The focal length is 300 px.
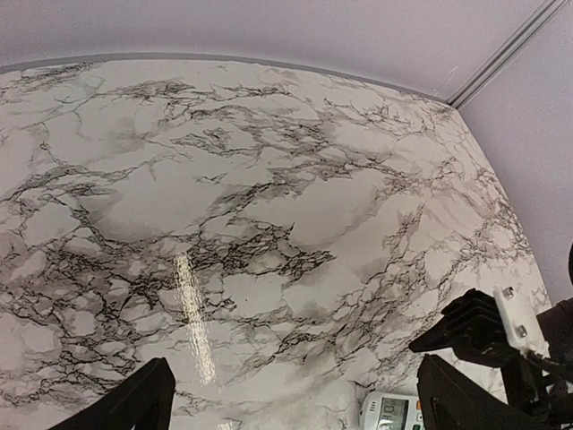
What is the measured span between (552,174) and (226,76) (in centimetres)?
72.6

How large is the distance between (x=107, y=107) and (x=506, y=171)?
83.3 centimetres

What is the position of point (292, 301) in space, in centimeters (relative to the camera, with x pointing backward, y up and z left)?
(-28.3, -7.7, 0.0)

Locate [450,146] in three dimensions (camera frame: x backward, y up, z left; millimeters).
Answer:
(-569, 159, -337)

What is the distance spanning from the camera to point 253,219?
1.007 feet

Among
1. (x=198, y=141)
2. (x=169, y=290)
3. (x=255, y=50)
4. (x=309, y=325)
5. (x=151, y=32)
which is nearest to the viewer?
(x=169, y=290)

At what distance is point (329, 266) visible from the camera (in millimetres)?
317

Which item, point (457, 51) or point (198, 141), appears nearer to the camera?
point (198, 141)

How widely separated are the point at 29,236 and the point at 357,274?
33.8 centimetres

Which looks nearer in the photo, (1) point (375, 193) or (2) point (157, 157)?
(2) point (157, 157)

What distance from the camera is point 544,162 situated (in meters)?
0.54

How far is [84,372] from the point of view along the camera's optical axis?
18.1cm

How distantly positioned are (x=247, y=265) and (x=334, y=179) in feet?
0.54

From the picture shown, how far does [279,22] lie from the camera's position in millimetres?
407

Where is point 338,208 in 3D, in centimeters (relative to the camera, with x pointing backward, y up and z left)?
(-35.9, 1.6, -5.6)

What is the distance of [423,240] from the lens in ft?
1.30

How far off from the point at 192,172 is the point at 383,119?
0.35 m

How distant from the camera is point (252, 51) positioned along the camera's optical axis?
0.44 m

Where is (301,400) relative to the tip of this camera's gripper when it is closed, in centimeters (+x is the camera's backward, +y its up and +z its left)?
(-14.8, -10.9, -0.7)

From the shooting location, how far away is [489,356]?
0.400 feet

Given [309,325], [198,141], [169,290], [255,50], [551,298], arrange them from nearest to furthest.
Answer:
[169,290] < [309,325] < [198,141] < [255,50] < [551,298]

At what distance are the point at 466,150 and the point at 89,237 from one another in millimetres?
708

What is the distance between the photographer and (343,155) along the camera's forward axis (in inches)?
15.97

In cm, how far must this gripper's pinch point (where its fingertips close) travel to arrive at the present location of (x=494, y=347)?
11.2

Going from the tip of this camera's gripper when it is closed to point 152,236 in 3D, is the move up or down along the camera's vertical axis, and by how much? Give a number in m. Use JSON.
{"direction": "up", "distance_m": 0.039}

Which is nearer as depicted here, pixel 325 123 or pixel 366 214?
pixel 366 214

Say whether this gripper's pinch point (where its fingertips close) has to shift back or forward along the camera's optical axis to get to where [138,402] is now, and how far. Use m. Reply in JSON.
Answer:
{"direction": "back", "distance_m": 0.024}
